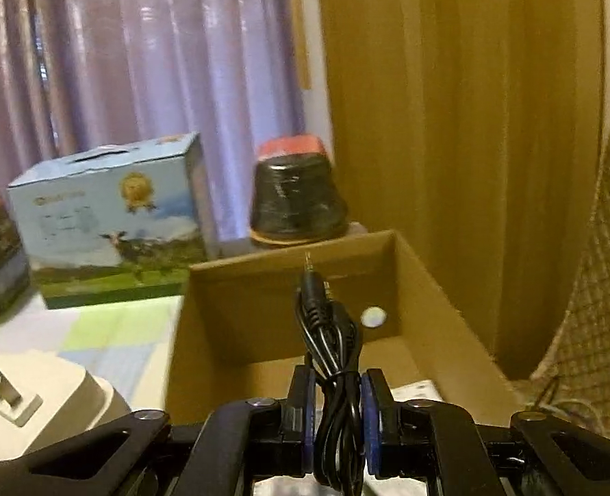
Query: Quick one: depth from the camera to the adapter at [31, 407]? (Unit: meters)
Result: 0.161 m
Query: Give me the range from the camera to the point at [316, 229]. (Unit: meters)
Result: 0.619 m
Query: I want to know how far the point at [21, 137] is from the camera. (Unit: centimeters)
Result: 150.1 cm
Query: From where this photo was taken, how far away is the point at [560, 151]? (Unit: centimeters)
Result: 83.3 cm
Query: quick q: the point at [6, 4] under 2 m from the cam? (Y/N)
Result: Y
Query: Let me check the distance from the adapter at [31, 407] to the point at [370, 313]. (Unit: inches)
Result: 16.4 in
